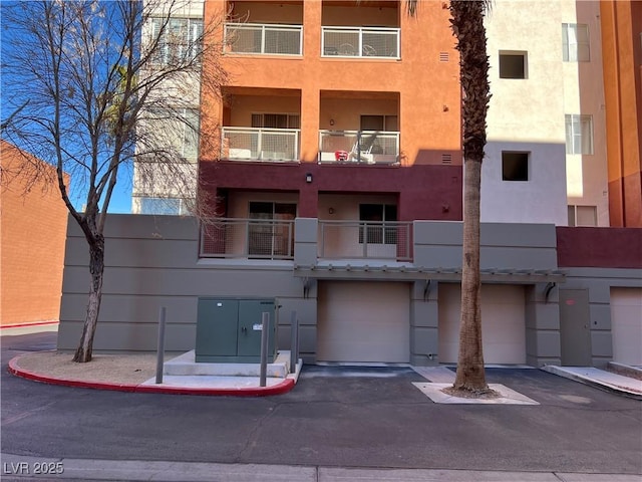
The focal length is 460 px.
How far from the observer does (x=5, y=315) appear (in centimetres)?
2083

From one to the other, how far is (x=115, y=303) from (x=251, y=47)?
31.6 ft

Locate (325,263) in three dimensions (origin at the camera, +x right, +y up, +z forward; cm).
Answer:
(13, -64, 1310)

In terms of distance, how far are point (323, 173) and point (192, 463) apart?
36.5ft

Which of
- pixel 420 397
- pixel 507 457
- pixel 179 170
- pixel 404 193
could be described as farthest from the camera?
pixel 404 193

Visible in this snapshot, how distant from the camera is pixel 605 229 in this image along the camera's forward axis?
13562 millimetres

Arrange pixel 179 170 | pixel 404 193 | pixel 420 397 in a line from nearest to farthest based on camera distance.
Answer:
1. pixel 420 397
2. pixel 179 170
3. pixel 404 193

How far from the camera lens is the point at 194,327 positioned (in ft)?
42.7

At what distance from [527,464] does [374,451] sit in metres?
1.87

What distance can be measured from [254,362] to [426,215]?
7.95 meters

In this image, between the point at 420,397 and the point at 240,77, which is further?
the point at 240,77

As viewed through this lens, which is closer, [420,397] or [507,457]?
[507,457]

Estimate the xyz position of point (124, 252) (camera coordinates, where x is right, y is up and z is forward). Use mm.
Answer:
(-5650, -332, 13211)

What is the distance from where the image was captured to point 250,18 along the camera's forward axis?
17406 mm

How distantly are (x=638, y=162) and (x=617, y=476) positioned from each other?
45.4 feet

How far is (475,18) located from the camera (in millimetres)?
9586

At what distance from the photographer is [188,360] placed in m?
10.3

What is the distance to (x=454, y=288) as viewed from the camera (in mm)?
13555

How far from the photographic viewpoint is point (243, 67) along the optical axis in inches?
615

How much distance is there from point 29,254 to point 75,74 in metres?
14.5

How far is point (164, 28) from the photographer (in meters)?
11.8

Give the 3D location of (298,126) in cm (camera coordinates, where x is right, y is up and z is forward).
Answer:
(-85, 432, 1727)

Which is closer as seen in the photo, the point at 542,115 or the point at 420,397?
the point at 420,397
